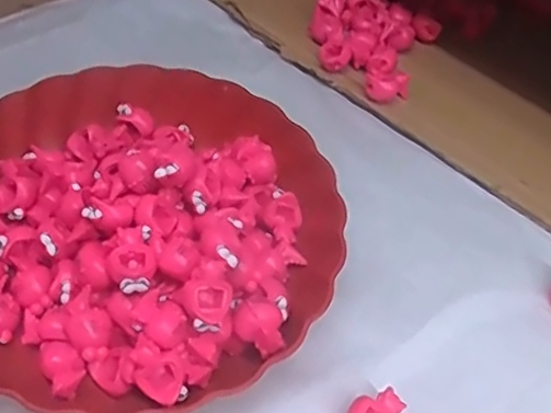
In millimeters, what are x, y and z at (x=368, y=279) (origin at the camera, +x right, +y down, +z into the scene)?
(57, 45, 409)

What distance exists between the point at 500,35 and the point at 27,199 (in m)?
0.40

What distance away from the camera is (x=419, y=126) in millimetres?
501

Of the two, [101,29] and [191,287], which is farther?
[101,29]

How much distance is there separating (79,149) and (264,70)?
0.17m

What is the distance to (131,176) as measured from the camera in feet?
1.24

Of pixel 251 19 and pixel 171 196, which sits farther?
pixel 251 19

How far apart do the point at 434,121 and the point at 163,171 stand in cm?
23.7

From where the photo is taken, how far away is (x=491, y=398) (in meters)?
0.38

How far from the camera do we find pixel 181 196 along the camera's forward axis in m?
0.39

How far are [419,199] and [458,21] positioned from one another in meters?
0.20

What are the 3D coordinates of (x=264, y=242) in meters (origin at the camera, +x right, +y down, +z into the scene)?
(-0.007, 0.022, 0.405)

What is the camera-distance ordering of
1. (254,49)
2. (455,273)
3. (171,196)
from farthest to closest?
(254,49) > (455,273) > (171,196)

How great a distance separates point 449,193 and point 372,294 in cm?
10.6

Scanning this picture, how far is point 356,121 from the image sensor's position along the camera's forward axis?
50.5cm

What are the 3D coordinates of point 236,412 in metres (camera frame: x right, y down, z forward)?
(-0.021, 0.109, 0.350)

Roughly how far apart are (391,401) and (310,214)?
0.428ft

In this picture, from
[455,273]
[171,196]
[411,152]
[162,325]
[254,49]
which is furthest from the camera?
[254,49]

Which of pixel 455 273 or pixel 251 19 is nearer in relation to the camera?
pixel 455 273

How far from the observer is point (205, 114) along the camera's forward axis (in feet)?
1.51

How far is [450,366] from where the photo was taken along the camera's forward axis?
15.29 inches

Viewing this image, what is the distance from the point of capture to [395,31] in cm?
53.4

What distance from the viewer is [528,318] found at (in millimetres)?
413
